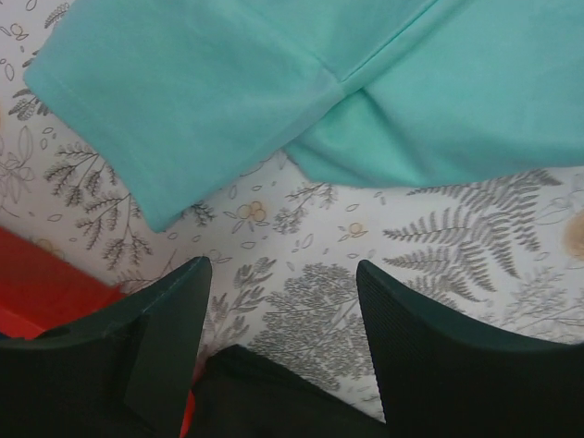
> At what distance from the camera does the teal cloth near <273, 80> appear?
around 18.3 cm
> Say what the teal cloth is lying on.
The teal cloth is lying on a white surface with a leaf and berry print.
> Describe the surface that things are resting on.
It is a pale surface printed with grey leaves, fern fronds and small orange-brown berries.
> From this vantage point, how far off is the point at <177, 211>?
around 21.0 cm
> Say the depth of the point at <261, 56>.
around 18.1 cm
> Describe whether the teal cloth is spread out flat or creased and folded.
The teal cloth is creased and partly folded over itself.
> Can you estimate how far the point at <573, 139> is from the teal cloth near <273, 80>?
around 14.2 cm
